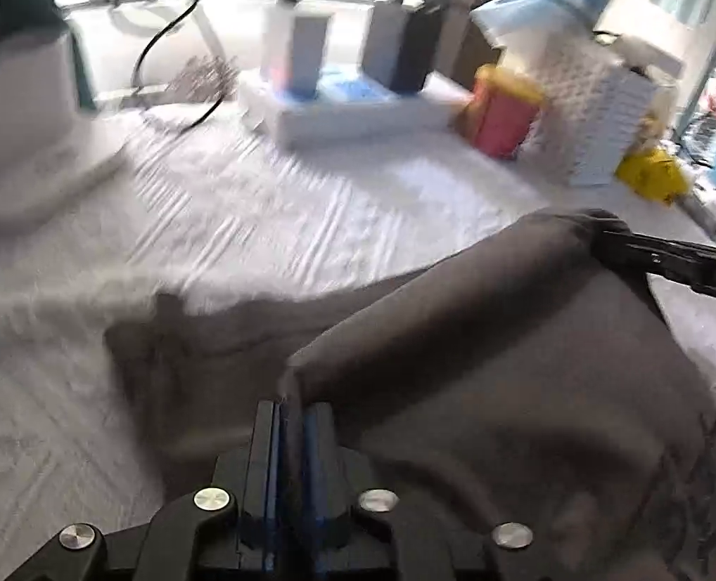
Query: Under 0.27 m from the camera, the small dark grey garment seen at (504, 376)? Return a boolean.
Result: true
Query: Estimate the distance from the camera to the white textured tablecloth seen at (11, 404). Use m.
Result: About 0.114 m.
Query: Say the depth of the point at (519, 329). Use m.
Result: It's roughly 0.178 m from the lens.
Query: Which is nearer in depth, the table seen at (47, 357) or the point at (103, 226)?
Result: The table seen at (47, 357) is closer.
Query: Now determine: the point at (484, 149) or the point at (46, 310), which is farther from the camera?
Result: The point at (484, 149) sits farther back.
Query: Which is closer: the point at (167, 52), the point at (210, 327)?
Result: That would be the point at (210, 327).
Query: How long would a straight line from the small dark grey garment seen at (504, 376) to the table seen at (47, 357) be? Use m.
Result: roughly 0.176 m
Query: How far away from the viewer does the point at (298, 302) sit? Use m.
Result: 0.173 m.
